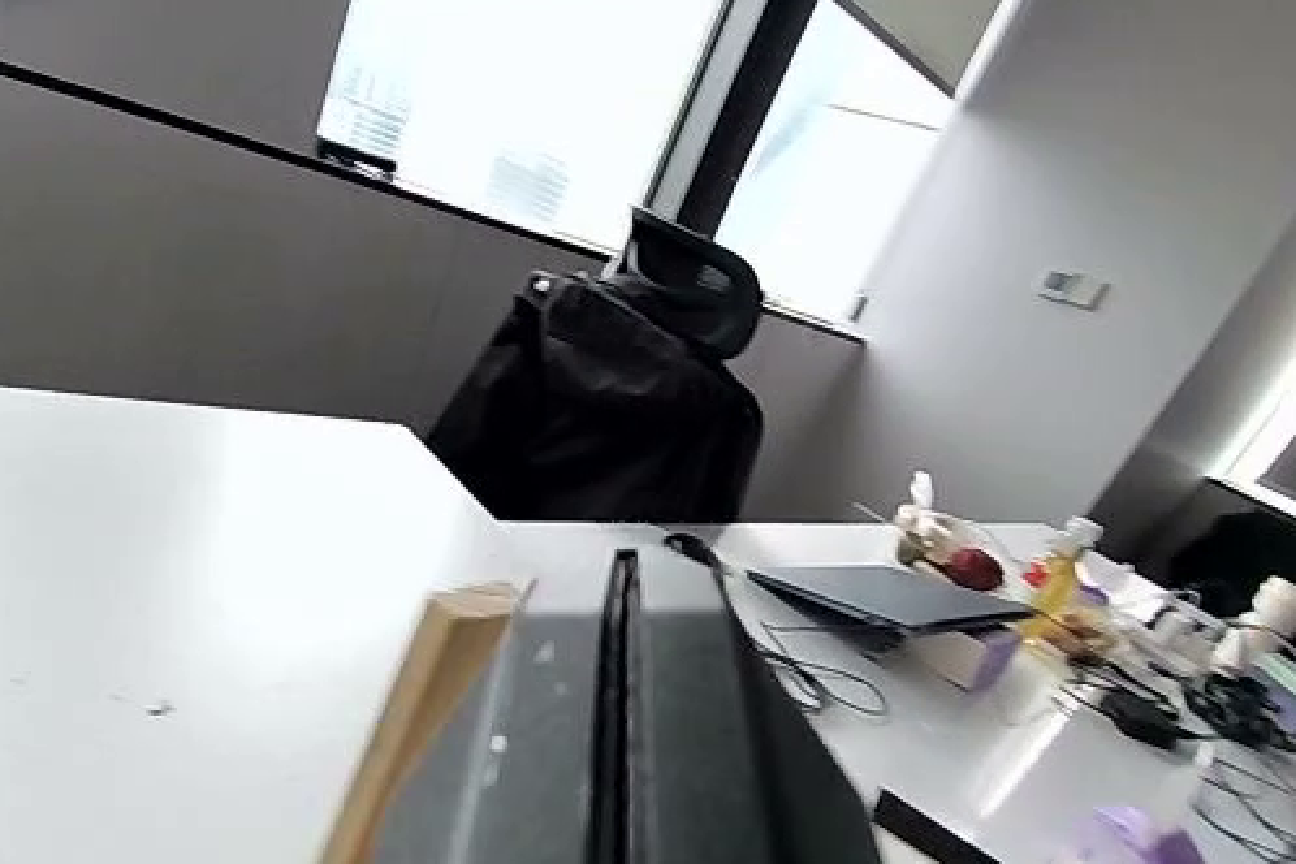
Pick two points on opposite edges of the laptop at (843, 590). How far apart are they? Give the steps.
Real size ≈ 33.6 cm
Endpoints: (747, 573), (1014, 621)
Size in pixels = √((1014 − 747)² + (621 − 573)²) = 271 px
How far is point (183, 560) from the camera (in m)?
0.604
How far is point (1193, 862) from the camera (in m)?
0.643
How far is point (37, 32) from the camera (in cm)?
106.1
